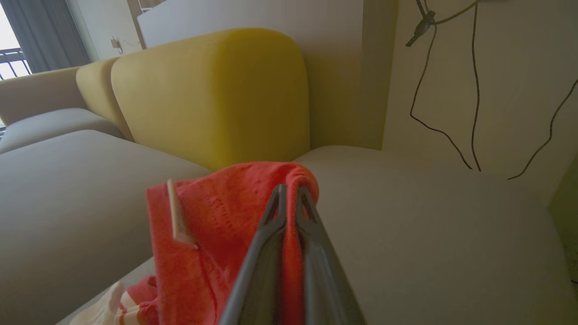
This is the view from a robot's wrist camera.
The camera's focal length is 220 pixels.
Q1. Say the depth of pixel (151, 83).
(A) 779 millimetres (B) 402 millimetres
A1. (A) 779 millimetres

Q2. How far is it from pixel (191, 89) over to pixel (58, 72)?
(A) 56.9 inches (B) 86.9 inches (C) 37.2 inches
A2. (B) 86.9 inches

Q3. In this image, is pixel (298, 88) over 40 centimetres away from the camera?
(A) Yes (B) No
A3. (A) Yes

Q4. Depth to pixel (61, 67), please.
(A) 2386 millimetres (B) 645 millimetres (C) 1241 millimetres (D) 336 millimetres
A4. (A) 2386 millimetres

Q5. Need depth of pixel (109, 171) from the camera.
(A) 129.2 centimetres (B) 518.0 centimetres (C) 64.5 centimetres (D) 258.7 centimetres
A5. (C) 64.5 centimetres

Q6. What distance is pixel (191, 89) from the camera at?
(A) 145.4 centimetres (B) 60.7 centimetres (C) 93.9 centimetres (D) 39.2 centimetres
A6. (B) 60.7 centimetres

